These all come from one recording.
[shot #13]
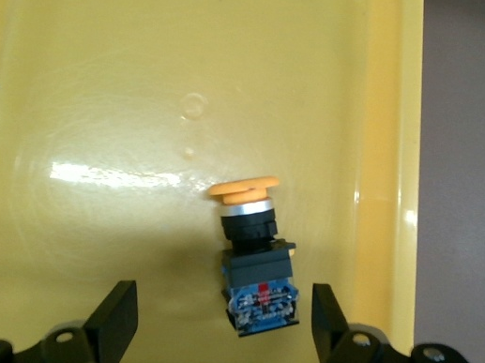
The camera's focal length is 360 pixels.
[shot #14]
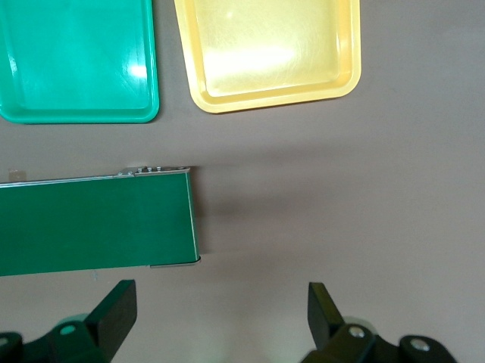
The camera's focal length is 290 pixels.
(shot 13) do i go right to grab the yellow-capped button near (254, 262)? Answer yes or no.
yes
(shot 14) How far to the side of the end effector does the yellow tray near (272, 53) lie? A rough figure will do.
6cm right
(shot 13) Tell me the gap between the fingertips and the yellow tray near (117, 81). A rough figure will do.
~14cm
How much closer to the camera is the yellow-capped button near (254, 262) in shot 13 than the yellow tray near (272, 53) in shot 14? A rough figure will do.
28cm
